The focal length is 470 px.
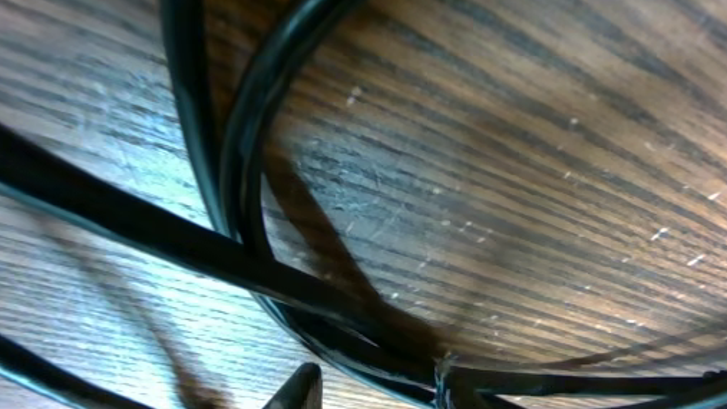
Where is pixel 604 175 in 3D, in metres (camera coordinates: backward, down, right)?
(-0.069, -0.004, 0.037)

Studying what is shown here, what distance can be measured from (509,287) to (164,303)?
0.064 metres

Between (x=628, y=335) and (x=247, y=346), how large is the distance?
3.24 inches

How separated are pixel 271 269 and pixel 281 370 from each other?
1.70 inches

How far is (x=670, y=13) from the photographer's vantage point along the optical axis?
54 mm

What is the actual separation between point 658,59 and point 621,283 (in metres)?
0.046

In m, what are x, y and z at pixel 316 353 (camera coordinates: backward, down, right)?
(-0.093, 0.030, -0.009)

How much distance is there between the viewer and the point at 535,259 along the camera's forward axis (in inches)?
3.19

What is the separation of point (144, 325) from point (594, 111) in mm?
86

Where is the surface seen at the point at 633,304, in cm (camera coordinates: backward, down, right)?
(-9.1, 2.0, 5.5)

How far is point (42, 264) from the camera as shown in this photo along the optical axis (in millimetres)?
78

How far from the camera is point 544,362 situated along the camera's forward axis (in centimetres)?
10.5

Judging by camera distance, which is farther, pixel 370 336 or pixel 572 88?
pixel 370 336

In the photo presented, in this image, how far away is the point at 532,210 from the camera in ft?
0.240

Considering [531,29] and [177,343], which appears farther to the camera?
[177,343]

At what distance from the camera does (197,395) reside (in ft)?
0.354

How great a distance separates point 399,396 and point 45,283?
7.4 centimetres

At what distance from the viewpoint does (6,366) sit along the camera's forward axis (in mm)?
87

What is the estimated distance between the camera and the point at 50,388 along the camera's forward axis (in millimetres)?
93

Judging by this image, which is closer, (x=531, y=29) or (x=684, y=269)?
(x=531, y=29)

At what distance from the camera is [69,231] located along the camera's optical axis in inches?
2.87
